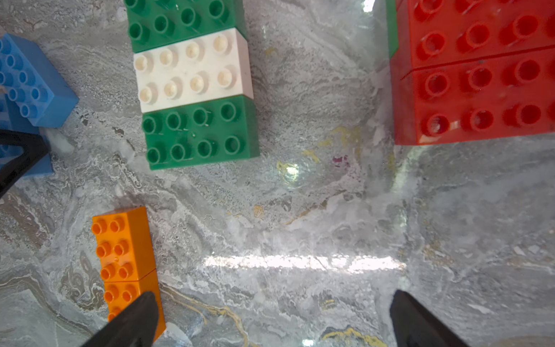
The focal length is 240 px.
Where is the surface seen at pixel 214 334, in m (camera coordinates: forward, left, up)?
(0.190, 0.049, -0.116)

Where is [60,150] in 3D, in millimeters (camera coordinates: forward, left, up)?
(203, 187, 18)

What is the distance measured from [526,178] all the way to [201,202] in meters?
0.200

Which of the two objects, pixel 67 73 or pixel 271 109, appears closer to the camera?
pixel 271 109

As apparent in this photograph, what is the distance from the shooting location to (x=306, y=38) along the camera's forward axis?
6.02 inches

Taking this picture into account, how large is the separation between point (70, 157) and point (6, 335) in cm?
19.5

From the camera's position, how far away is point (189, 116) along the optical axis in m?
0.133

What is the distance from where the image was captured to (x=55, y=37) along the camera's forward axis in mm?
192

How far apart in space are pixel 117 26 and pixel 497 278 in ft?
0.986

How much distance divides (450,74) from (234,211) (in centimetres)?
14.3

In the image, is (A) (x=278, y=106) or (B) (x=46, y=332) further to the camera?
(B) (x=46, y=332)

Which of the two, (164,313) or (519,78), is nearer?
(519,78)

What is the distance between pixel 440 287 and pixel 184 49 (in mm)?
200

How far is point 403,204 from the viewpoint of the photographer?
152 millimetres

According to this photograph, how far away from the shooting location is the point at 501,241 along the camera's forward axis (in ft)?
0.471

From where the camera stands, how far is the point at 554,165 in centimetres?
13.4

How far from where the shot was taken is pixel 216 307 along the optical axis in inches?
7.36

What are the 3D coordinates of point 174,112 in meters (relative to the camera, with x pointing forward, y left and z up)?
(0.129, 0.056, 0.031)

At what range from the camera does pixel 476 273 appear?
0.148 metres

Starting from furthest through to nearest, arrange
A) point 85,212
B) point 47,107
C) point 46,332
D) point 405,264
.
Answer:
point 46,332, point 85,212, point 47,107, point 405,264

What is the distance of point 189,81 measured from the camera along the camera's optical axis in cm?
12.7

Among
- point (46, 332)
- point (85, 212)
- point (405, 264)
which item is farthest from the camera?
point (46, 332)

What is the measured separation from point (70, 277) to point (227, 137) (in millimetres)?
212
